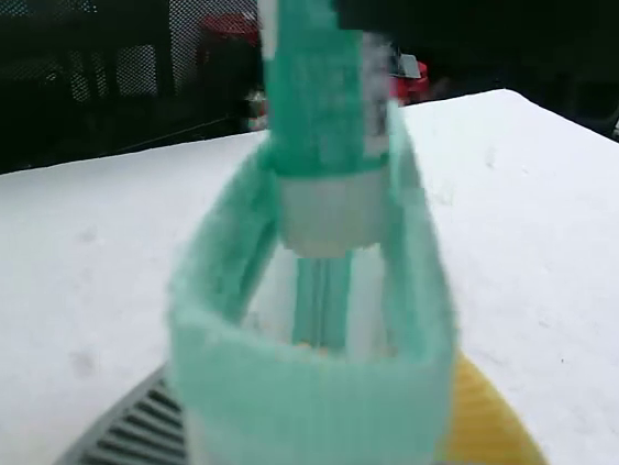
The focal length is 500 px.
**Question:** Looking from the camera, how much further away is the surface at column 493, row 95 than the surface at column 566, row 252?
Options: 260 mm | 119 mm
**Answer:** 260 mm

**Question:** Distance of the surface at column 189, row 154 from the lens?
Options: 497 mm | 1397 mm | 833 mm
**Answer:** 497 mm

**Question:** Which lies at a shorter distance from the camera: the surface at column 561, row 311 or the surface at column 225, row 97?
Options: the surface at column 225, row 97 | the surface at column 561, row 311
**Answer:** the surface at column 561, row 311

**Question:** What depth does the camera see the surface at column 173, row 148 at?
Options: 501 mm | 107 mm | 231 mm
**Answer:** 501 mm

**Question:** Is the surface at column 135, row 338 less than 600 mm away from where the picture was taken?
Options: No | Yes
**Answer:** Yes

